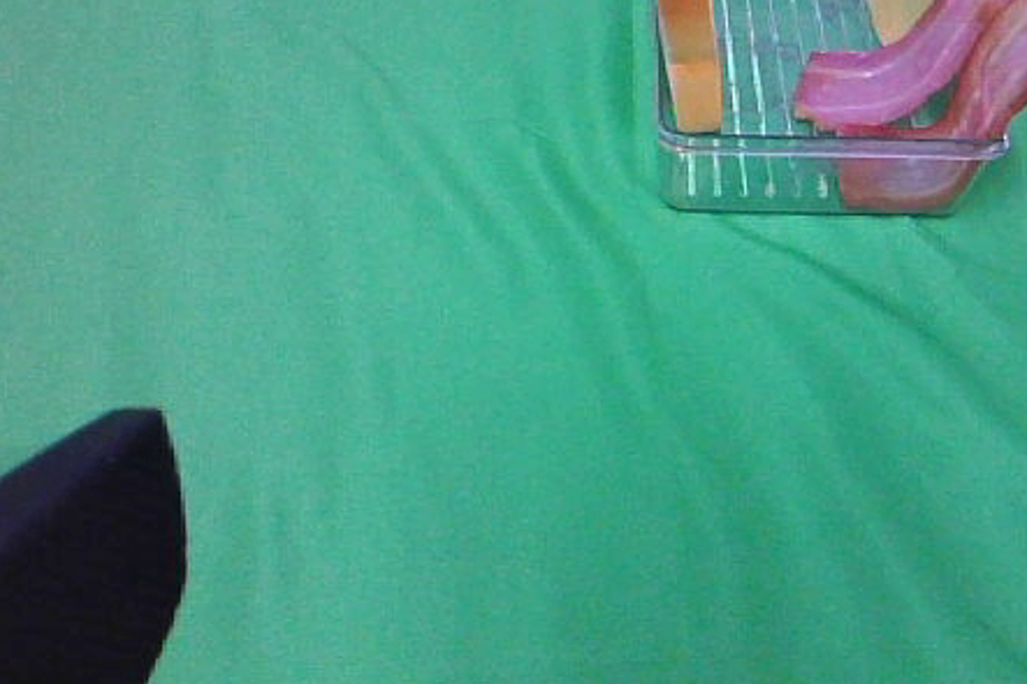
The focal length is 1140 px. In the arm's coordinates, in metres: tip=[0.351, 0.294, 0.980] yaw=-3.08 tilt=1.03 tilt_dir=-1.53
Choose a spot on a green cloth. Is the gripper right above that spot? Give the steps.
Green cloth: pixel (585, 485)
Spot straight below the gripper: below the picture
Offset right in the picture ≈ -0.001 m
Offset up in the picture ≈ 0.107 m
Picture right, in the arm's axes = (cos(yaw), sin(yaw)) = (cos(-3.08), sin(-3.08)) = (-0.998, -0.062)
Picture up, in the arm's axes = (-sin(yaw), cos(yaw)) = (0.062, -0.998)
Move = offset right × picture right + offset up × picture up = -0.001 × (-0.998, -0.062) + 0.107 × (0.062, -0.998) = (0.008, -0.107) m
Target = tip + move = (0.351, 0.294) + (0.008, -0.107) = (0.359, 0.187) m
Distance to move = √(0.008² + (-0.107)²) = 0.107 m
Lined up (within 0.02 m)? 0.107 ≥ 0.02, so no
